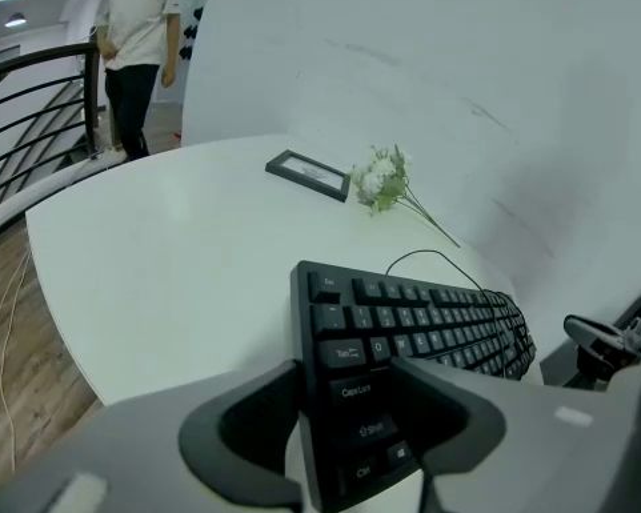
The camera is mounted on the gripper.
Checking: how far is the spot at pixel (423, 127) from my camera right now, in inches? Approximately 15.6 inches.
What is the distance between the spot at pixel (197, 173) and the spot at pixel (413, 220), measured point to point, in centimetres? 43.1 centimetres
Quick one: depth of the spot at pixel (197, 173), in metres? Maybe 0.279 metres.
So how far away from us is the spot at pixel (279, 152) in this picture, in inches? About 16.7 inches from the camera.
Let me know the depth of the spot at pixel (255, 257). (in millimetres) Looks like 210 millimetres.
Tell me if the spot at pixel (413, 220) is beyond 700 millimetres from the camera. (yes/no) No
